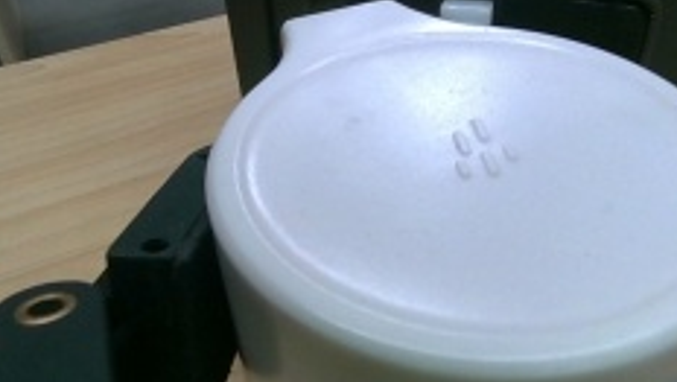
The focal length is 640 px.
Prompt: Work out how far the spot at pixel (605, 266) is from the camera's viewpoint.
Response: 60 millimeters

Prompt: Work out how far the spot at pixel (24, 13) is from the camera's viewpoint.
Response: 1874 millimeters

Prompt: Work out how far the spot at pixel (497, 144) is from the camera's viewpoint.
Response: 74 millimeters

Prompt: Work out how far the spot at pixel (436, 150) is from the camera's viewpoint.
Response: 74 millimeters

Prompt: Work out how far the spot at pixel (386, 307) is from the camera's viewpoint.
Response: 57 millimeters

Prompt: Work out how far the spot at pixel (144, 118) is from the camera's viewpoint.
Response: 329 millimeters

